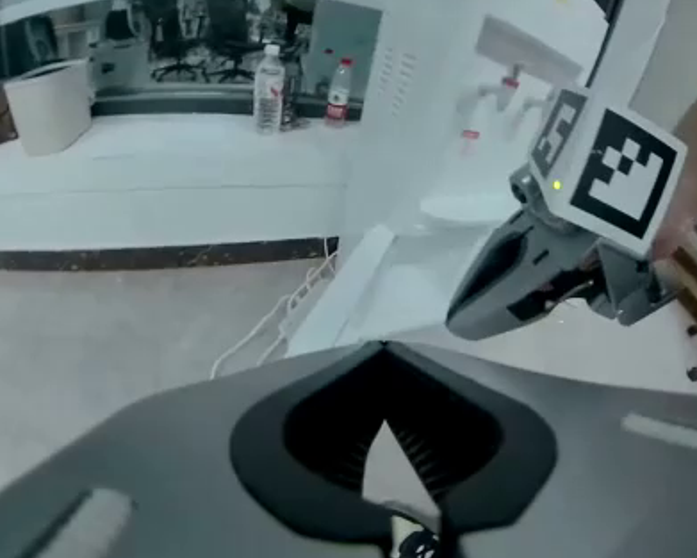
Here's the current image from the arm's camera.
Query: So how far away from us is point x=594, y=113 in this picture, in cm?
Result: 7.9 cm.
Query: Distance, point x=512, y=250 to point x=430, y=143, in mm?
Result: 217 mm.
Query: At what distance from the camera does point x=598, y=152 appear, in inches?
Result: 3.3 in.
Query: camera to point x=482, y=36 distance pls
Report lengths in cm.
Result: 20.6 cm.
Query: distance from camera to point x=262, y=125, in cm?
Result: 61.8 cm.
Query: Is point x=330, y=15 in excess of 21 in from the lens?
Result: Yes.
